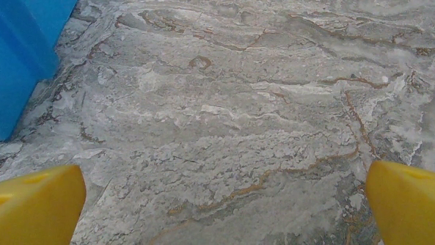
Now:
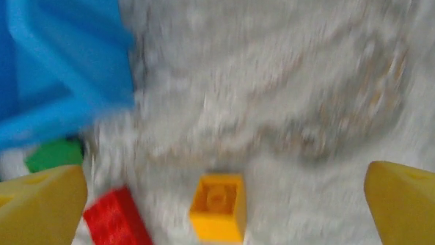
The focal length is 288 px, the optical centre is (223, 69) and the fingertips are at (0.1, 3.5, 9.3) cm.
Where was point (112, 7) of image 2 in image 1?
[54, 29]
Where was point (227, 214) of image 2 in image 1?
out of view
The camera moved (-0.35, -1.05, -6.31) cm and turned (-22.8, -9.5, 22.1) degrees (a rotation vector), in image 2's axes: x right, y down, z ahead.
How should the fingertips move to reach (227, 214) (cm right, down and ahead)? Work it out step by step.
Match in image 1: out of view, so can't triangulate
Depth ≈ 18.3 cm
Right of the camera = (x - centre x) × depth / focal length = (227 - 223) × 18.3 / 288 = 0.3 cm
Down from the camera = (y - centre y) × depth / focal length = (214 - 69) × 18.3 / 288 = 9.2 cm
From the fingertips = (right, down, depth) - fingertips = (0.3, 9.2, 18.3) - (0.1, 3.5, 9.3) = (0.2, 5.7, 9.0) cm
Would closing now pinch that exact spot? no
